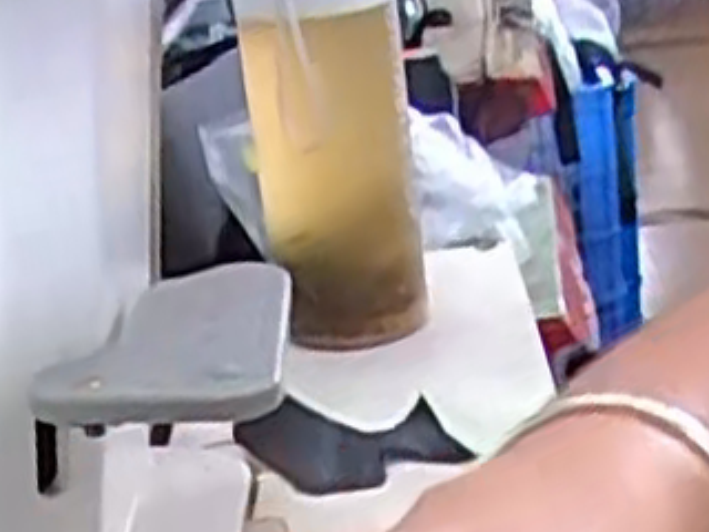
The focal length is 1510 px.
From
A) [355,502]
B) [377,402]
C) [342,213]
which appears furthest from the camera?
[342,213]

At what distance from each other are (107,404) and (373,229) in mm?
275

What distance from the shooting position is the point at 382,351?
0.666 meters

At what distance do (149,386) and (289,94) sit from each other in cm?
24.3

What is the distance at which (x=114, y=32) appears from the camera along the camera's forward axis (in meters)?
0.494

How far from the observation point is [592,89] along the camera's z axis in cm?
175.2

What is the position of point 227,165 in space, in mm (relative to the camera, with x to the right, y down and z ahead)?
(-71, -56, 837)

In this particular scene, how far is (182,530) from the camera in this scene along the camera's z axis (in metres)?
0.550

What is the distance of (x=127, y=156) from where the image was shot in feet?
1.730

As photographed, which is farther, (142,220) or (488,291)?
(488,291)

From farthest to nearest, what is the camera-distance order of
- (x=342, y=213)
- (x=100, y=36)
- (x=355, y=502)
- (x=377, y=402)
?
(x=342, y=213) → (x=377, y=402) → (x=355, y=502) → (x=100, y=36)

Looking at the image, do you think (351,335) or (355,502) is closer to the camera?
(355,502)

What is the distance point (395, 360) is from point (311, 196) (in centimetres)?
8.0

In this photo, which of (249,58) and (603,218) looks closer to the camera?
(249,58)

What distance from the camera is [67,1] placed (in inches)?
17.97

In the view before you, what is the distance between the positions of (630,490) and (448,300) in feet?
1.440

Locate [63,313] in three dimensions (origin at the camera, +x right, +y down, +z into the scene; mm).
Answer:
(-85, 14, 439)

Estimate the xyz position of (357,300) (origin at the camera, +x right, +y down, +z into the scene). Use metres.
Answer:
(0.001, 0.015, 0.672)

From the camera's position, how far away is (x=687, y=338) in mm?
368

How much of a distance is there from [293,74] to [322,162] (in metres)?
0.044

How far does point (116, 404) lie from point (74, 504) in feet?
0.187

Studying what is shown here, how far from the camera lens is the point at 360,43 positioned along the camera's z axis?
0.633 meters

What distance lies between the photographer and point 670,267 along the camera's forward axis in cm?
260.7
